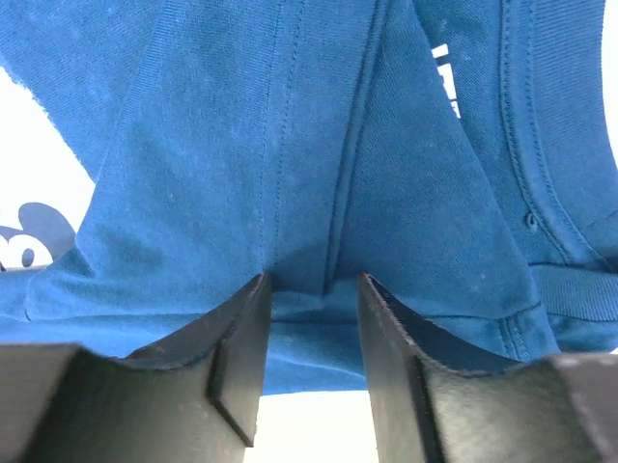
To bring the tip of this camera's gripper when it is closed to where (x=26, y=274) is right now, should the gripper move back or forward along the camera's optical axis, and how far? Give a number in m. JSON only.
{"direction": "forward", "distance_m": 0.021}

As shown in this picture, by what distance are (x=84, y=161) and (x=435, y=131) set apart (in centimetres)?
12.7

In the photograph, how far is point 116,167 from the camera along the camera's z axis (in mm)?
137

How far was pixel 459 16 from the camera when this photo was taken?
103 millimetres

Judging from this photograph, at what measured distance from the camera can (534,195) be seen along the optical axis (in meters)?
0.13

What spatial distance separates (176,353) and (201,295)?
92 mm

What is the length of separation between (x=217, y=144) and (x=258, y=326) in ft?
0.20

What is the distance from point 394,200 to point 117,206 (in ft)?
0.34

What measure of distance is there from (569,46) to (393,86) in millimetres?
48

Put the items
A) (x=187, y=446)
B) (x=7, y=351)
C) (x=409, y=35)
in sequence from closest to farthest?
(x=7, y=351)
(x=187, y=446)
(x=409, y=35)

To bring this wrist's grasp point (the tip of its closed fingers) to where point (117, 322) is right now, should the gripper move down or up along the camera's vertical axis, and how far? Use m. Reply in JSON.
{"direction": "down", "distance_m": 0.021}

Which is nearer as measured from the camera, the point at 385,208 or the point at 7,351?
the point at 7,351

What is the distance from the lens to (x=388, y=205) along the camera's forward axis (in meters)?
0.14

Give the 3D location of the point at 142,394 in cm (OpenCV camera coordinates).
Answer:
(-2.2, 1.9, 4.7)

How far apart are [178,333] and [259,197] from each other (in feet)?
0.21

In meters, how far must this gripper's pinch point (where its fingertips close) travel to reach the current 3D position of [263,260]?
0.02

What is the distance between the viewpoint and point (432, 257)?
144 millimetres

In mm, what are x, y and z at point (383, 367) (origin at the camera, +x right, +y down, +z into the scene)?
(16, 31, 90)

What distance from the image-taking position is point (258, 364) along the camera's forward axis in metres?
0.11

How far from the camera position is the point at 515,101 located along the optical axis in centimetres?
11.3

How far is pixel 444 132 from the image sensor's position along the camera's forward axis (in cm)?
11.9

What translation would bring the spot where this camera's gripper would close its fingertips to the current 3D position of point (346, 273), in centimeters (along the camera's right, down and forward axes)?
(1.3, -0.3, 0.4)

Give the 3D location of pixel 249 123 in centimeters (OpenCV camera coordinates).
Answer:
(-2.2, -3.7, 12.4)

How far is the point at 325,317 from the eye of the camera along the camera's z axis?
16.4 centimetres

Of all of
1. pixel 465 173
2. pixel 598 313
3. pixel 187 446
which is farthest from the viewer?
pixel 598 313

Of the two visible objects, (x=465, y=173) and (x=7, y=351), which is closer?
(x=7, y=351)

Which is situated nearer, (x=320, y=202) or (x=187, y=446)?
(x=187, y=446)
